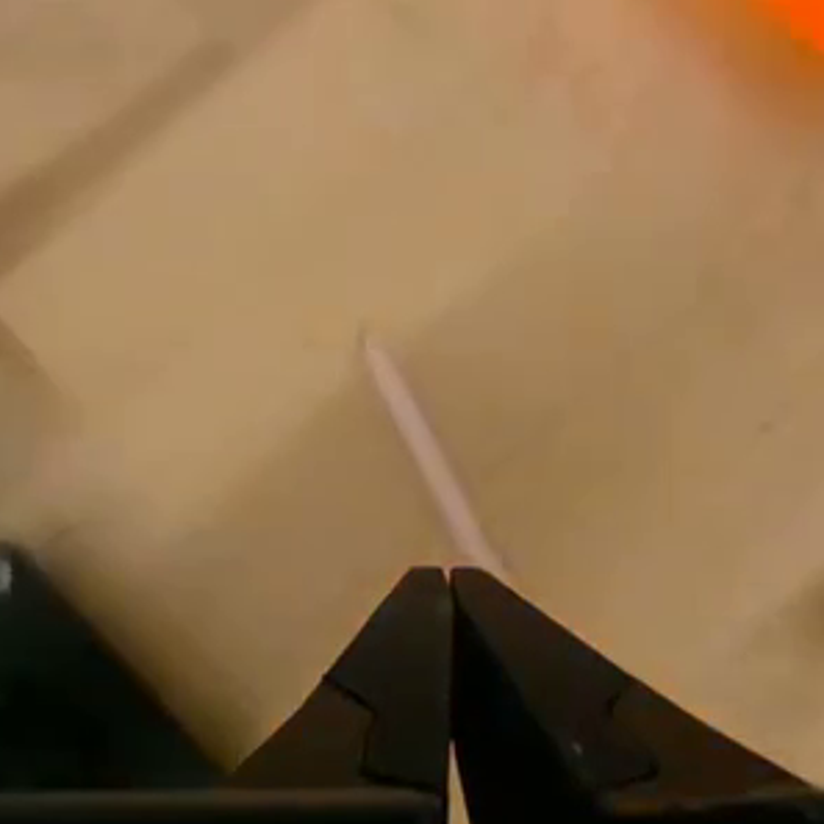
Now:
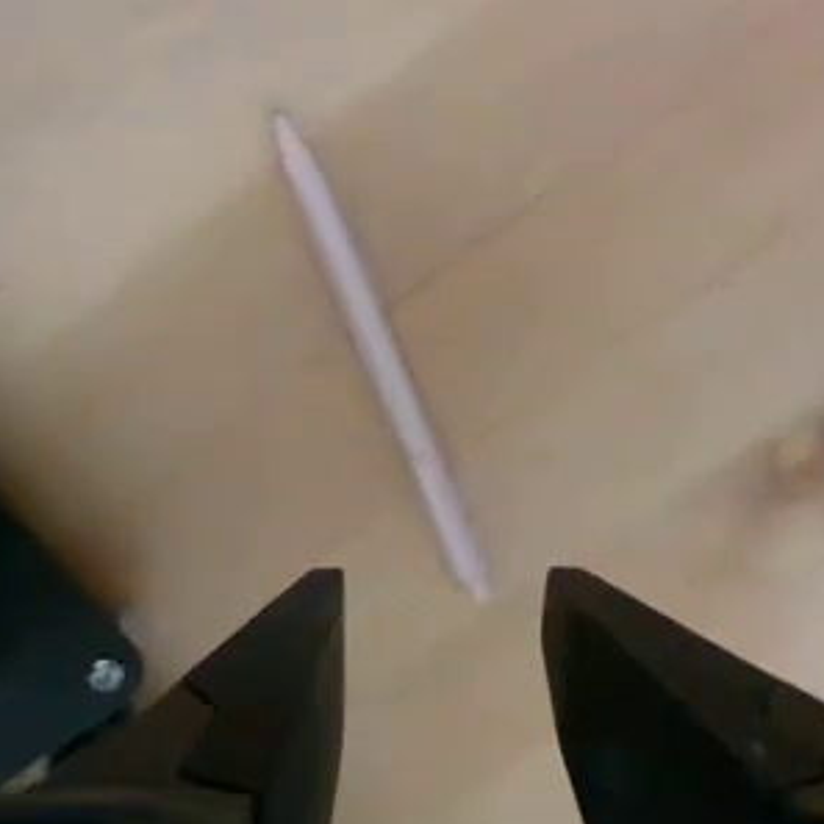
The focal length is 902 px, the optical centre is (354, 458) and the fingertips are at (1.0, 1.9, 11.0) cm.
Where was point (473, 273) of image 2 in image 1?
[537, 452]
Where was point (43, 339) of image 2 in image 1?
[171, 540]
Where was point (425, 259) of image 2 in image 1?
[496, 446]
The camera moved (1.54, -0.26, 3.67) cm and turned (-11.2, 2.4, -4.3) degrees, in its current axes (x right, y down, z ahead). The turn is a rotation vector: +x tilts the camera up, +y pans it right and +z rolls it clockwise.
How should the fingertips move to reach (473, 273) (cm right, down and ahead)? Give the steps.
Match in image 1: (537, 452)
Lens distortion: small
Without the rotation = (537, 452) rotated by (11.2, -2.4, 4.3) degrees = (508, 287)
Parallax in x = 508 - 473 = 35 px
Pixels from centre = 508 - 354 = 154 px
Depth = (focal length × move right - pixels from centre × move ahead) / parallax = (902 × 1.54 - 154 × 3.67) / 35 = (1389.08 - 565.18) / 35 = 823.9 / 35 = 23.5 cm
Right of the camera = (x - centre x) × depth / focal length = (473 - 354) × 23.5 / 902 = 3.1 cm
Down from the camera = (y - centre y) × depth / focal length = (273 - 458) × 23.5 / 902 = -4.8 cm
From the fingertips = (right, down, depth) - fingertips = (3.1, -4.8, 23.5) - (1.0, 1.9, 11.0) = (2.1, -6.7, 12.5) cm
Between the fingers? no
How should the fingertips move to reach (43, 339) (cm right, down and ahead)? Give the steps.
Match in image 1: (171, 540)
Lens distortion: small
Without the rotation = (171, 540) rotated by (11.2, -2.4, 4.3) degrees = (132, 348)
Parallax in x = 132 - 43 = 89 px
Pixels from centre = 132 - 354 = -222 px
Depth = (focal length × move right - pixels from centre × move ahead) / parallax = (902 × 1.54 - (-222) × 3.67) / 89 = (1389.08 - (-814.74)) / 89 = 2203.82 / 89 = 24.8 cm
Right of the camera = (x - centre x) × depth / focal length = (43 - 354) × 24.8 / 902 = -8.6 cm
Down from the camera = (y - centre y) × depth / focal length = (339 - 458) × 24.8 / 902 = -3.3 cm
From the fingertips = (right, down, depth) - fingertips = (-8.6, -3.3, 24.8) - (1.0, 1.9, 11.0) = (-9.6, -5.2, 13.8) cm
Between the fingers? no
